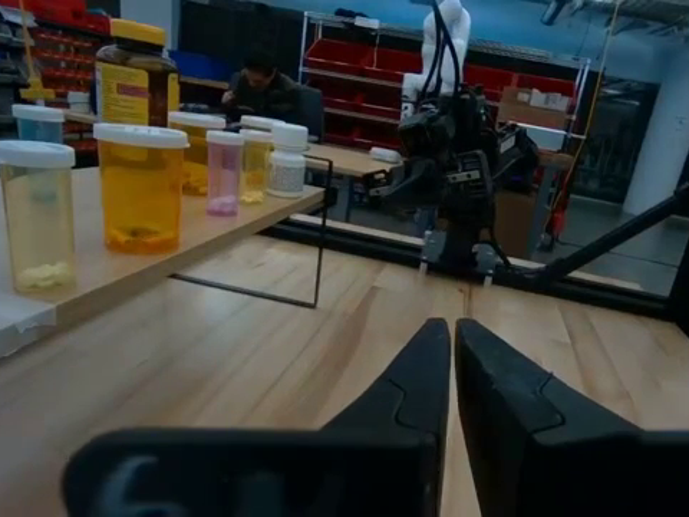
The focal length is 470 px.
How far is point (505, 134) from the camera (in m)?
0.82
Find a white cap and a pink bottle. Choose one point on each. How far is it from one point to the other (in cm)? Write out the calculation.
White cap: pixel (119, 134), depth ≈ 24.8 cm
Pink bottle: pixel (226, 142), depth ≈ 34.7 cm
Difference across the image ≈ 2.7 cm
Depth difference = 34.7 - 24.8 = 9.9 cm
Distance = √(difference across the image² + depth difference²) = √(2.7² + 9.9²) = 10.3 cm
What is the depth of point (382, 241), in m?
0.85
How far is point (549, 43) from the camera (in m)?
5.08
